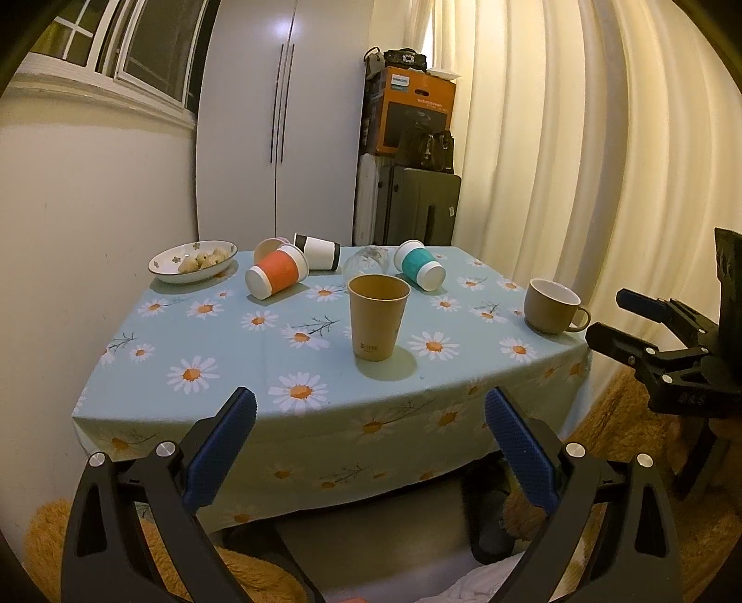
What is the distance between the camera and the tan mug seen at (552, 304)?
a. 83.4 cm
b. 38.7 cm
b
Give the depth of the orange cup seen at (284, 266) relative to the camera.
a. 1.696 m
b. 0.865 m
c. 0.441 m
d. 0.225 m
c
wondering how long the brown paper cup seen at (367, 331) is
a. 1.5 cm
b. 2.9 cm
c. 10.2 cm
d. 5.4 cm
c
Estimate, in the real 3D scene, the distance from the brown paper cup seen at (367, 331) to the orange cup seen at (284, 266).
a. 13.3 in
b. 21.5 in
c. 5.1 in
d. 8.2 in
d
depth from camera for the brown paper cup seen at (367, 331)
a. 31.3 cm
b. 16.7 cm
a
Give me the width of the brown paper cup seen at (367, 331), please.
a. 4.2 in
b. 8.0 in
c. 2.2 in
c
